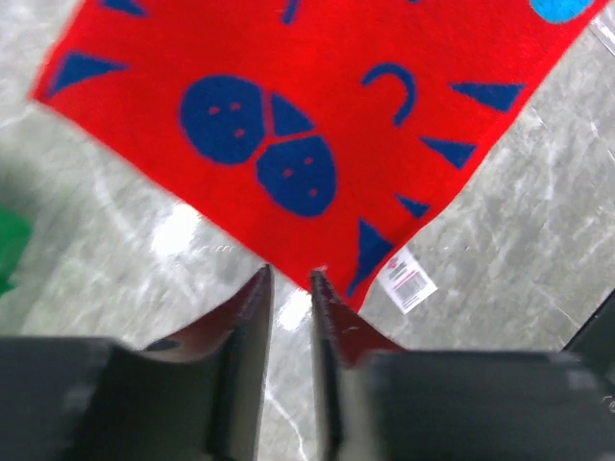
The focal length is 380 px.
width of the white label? 3.0 centimeters
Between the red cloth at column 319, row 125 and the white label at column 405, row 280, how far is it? 12.3 centimeters
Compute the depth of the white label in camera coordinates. 26.7 centimeters
